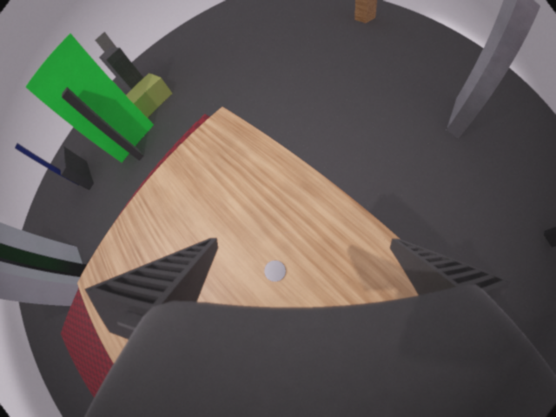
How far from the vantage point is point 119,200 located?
1.49m

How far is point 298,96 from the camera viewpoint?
1479 millimetres

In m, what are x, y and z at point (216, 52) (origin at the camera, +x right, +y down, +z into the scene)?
(-0.729, -1.856, 1.962)

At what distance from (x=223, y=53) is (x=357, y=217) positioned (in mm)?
2580

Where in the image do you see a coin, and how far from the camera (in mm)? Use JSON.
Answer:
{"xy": [274, 270], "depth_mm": 206}

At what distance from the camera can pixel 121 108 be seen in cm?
131.1

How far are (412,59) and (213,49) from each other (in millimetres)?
2300

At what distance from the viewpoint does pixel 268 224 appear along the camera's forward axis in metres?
0.23

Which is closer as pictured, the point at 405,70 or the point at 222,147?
the point at 222,147

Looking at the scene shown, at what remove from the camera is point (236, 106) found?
5.095 ft

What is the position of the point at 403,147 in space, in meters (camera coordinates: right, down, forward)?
(0.845, -0.412, 1.208)

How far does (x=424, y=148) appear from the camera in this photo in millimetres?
1179

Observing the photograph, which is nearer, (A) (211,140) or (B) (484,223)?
(A) (211,140)

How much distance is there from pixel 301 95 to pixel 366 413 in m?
1.73

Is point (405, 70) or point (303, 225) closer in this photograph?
point (303, 225)

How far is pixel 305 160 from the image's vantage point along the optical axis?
4.234 ft

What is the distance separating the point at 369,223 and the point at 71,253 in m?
2.41

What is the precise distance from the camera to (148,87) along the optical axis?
157.7 centimetres
